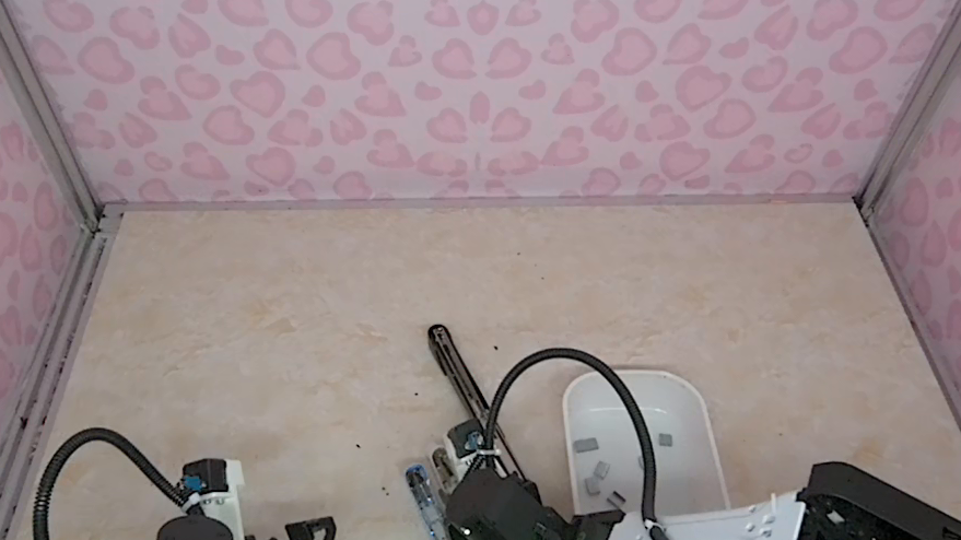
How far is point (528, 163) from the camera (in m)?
1.217
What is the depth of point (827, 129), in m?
1.175
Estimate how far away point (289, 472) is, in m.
0.963
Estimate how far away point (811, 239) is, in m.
1.202
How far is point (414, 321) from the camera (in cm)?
109.7
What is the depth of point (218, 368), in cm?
105.5
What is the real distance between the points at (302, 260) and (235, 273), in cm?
9.5
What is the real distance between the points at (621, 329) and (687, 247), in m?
0.191
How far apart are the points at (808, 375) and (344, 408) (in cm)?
59.0
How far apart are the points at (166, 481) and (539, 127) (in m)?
0.715
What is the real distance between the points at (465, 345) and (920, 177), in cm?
69.5
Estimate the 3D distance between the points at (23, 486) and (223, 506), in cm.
39.3
